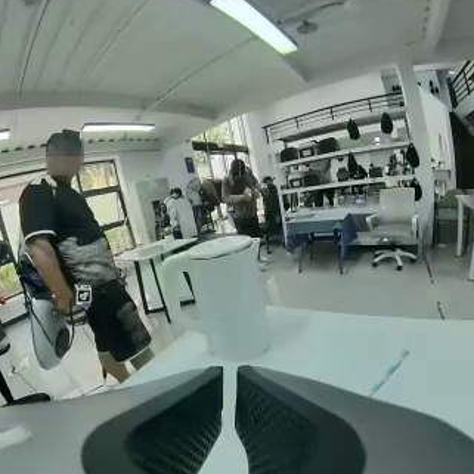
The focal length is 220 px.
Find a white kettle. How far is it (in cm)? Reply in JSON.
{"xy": [231, 285], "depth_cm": 40.6}
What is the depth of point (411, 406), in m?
0.254
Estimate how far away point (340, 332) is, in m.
0.465
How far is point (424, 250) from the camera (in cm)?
247.6
